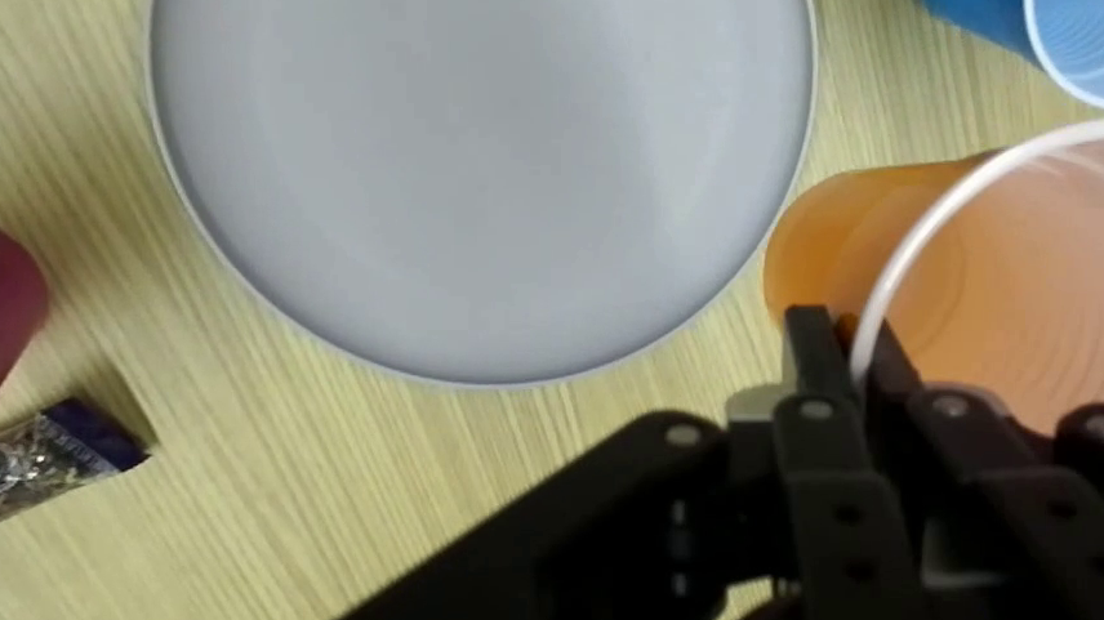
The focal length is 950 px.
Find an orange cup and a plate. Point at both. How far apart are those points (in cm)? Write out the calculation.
Orange cup: at (1103, 263), depth ~ 20.2 cm
Plate: at (484, 16), depth ~ 38.4 cm
Offset in the image plane ~ 19.6 cm
Depth offset = 38.4 - 20.2 = 18.2 cm
Distance = sqrt(offset in the image plane**2 + depth offset**2) = sqrt(19.6**2 + 18.2**2) = 26.7 cm
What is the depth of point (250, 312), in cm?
40.4
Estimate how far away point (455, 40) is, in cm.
38.5
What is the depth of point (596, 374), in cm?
44.8
